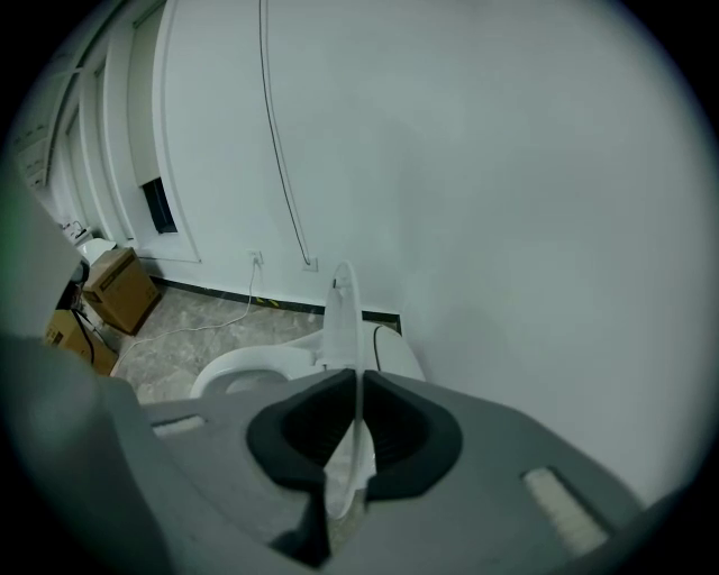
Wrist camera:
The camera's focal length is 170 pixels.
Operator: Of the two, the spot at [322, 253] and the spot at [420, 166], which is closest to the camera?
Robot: The spot at [420, 166] sits closer.
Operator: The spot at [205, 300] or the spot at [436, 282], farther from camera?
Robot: The spot at [205, 300] is further.
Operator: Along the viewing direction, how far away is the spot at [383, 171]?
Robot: 62.2 centimeters, roughly.
